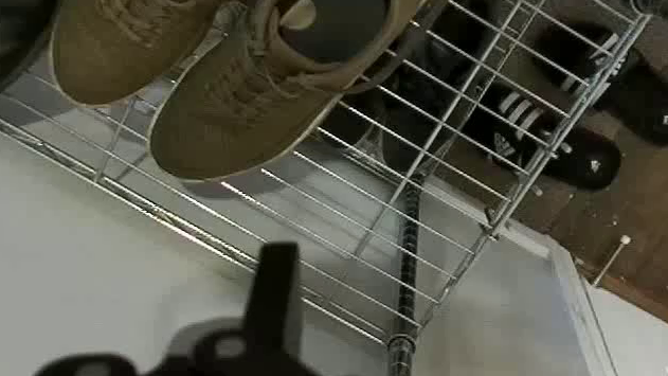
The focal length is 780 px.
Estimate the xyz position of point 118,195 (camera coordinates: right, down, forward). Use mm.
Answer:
(-224, 8, 818)

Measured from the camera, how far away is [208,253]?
0.822m

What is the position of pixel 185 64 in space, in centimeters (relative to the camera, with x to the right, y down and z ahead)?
(-14.1, -11.8, 75.3)

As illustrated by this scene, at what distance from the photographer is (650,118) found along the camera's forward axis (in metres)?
1.333

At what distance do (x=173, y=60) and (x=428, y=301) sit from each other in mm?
442

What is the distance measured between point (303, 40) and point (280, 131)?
0.296 ft

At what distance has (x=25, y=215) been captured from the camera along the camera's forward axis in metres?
0.729

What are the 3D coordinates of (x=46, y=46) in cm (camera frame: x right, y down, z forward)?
(-26.6, -13.1, 73.6)

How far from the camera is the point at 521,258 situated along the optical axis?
4.462ft

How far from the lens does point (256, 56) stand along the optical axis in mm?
636

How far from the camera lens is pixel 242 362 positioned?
0.115m

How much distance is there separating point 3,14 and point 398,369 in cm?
48.1

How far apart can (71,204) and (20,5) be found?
198 mm

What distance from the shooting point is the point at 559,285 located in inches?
53.01

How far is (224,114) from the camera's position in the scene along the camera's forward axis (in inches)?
27.32

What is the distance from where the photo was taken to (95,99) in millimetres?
731

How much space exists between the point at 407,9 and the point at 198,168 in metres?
0.255
